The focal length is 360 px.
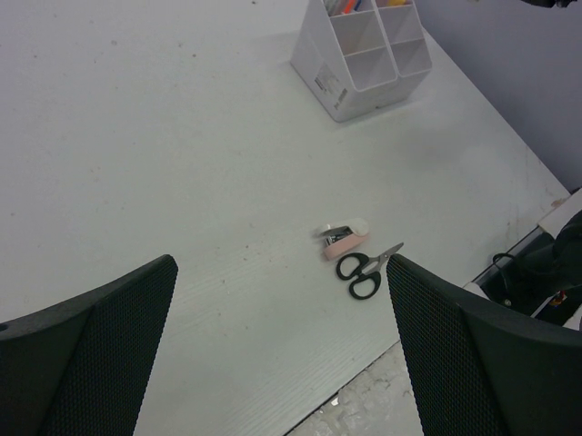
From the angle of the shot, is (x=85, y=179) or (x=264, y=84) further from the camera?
(x=264, y=84)

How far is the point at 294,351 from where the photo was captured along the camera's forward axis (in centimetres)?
38.0

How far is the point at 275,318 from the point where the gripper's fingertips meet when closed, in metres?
0.256

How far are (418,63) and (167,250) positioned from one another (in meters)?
0.499

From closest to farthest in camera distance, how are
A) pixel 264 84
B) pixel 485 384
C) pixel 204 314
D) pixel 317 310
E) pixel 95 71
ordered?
pixel 485 384, pixel 204 314, pixel 317 310, pixel 95 71, pixel 264 84

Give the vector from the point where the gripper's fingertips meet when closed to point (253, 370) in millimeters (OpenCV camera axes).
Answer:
(-36, 128, 212)

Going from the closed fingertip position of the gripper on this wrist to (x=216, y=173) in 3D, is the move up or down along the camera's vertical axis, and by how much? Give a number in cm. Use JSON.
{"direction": "up", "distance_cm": 8.4}

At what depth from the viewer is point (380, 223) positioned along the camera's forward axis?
494 millimetres

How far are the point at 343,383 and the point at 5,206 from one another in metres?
0.396

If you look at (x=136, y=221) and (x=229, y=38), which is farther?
(x=229, y=38)

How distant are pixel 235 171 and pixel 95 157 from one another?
163 mm

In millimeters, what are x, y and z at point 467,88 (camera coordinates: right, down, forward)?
(351, -271, 719)

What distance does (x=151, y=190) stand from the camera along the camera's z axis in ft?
1.349

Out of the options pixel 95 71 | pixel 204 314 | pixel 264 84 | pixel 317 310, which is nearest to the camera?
pixel 204 314

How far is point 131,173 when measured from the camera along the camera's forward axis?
41.2cm

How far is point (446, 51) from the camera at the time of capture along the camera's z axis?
31.00 inches

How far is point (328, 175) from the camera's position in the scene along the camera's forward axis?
50.2cm

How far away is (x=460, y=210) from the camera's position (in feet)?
1.818

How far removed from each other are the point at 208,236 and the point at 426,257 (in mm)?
297

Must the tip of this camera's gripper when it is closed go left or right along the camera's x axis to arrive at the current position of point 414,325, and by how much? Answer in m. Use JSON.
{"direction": "right", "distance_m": 0.048}

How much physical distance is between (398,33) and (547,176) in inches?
15.48

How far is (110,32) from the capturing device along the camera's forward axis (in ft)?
1.628

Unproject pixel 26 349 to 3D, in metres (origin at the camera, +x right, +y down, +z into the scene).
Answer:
(-0.052, 0.025, 0.067)

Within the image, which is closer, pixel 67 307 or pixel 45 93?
pixel 67 307

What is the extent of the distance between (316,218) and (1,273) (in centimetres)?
33.6

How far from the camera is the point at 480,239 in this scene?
540 millimetres

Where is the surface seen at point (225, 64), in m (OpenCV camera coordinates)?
(-0.108, -0.237, 0.537)
